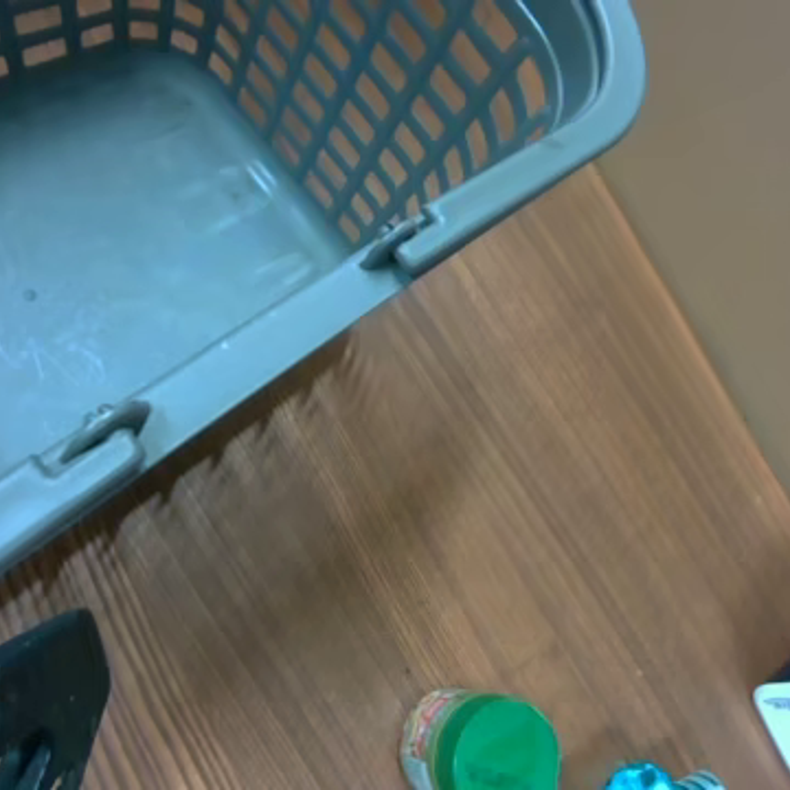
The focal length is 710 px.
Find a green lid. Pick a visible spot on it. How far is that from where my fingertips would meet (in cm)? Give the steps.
Where the fingertips would meet: at (459, 648), depth ≈ 9.5 cm
Green lid: at (497, 753), depth ≈ 38.1 cm
Ahead = object depth - fingertip depth = 38.1 - 9.5 = 28.6 cm
Right of the fingertips ≈ 1.7 cm
Down from the fingertips ≈ 15.9 cm
Straight-line distance = √(ahead² + right² + down²) = √(28.6² + 1.7² + 15.9²) = 32.8 cm
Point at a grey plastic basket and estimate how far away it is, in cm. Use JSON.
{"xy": [106, 194], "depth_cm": 43.4}
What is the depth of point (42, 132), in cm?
42.6
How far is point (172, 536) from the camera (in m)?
0.42
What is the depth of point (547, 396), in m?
0.57
